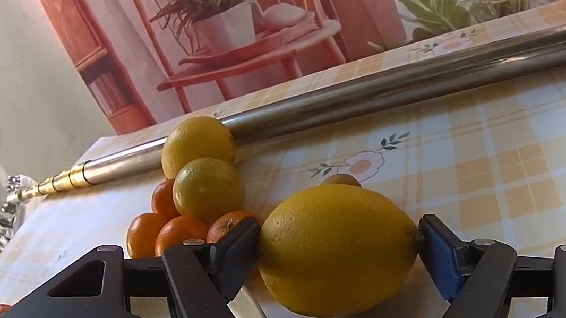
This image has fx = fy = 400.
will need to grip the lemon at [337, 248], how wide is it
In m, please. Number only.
0.050

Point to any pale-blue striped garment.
no pale-blue striped garment in this image

